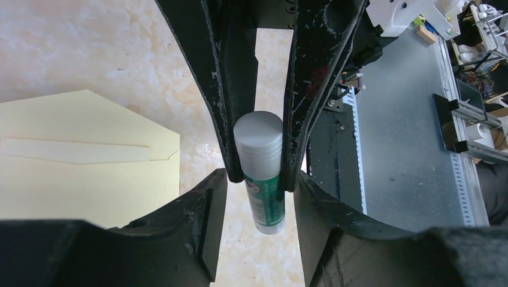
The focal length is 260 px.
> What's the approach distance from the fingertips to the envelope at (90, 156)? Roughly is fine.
4 inches
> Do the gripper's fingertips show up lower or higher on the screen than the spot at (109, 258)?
higher
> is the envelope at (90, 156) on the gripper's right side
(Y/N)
N
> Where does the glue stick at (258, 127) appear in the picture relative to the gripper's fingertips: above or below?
above
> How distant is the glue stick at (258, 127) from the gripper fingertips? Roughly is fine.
2 inches
